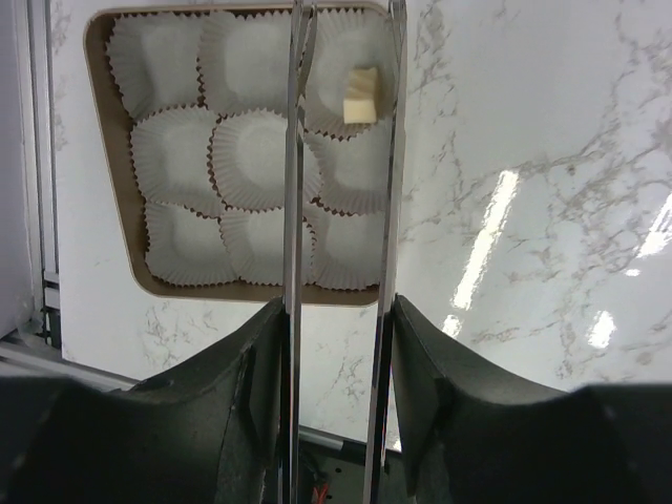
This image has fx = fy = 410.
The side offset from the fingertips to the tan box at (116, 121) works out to 148 mm left.
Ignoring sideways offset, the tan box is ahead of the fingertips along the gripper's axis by 160 mm.
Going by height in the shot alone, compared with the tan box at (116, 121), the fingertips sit lower.
